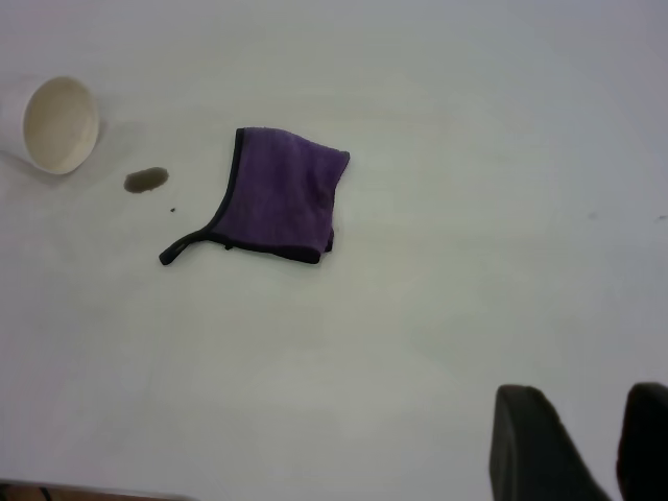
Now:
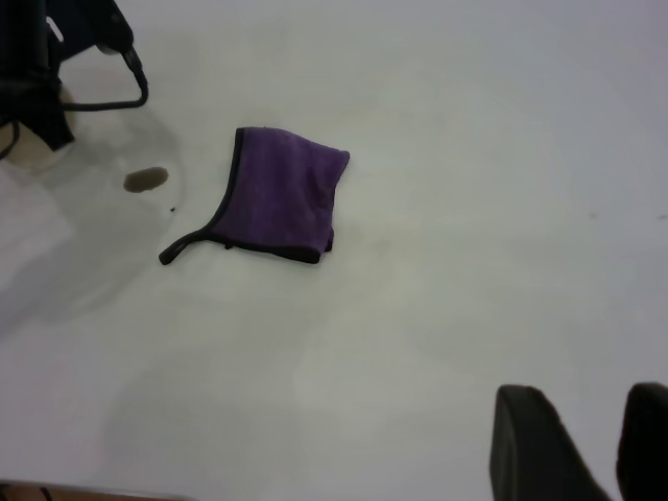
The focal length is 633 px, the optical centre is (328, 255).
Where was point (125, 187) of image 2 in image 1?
[126, 187]
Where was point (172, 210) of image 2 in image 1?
[172, 210]
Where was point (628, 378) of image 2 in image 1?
[627, 378]
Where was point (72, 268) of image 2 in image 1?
[73, 268]
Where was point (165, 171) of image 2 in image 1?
[165, 172]
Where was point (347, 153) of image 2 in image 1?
[347, 154]
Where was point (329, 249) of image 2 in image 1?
[329, 250]
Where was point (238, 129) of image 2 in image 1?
[238, 130]
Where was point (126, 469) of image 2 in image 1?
[126, 468]
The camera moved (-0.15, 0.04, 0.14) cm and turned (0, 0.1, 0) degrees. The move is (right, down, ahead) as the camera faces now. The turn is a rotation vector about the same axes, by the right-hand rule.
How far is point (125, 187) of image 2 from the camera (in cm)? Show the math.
Same point in image 1: (126, 187)
Lens distortion: small
With the camera's turn undone = (126, 187) rotated by (0, -0.1, 0) degrees = (125, 187)
Parallax in x = 125 - 125 = 0 px, too small to triangulate
Depth by eye ≈ 59.1 cm
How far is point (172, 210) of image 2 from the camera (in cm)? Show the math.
Same point in image 1: (172, 210)
Lens distortion: small
With the camera's turn undone = (172, 210) rotated by (0, -0.1, 0) degrees = (171, 210)
Parallax in x = 171 - 172 = -1 px, too small to triangulate
Depth by eye ≈ 57.5 cm
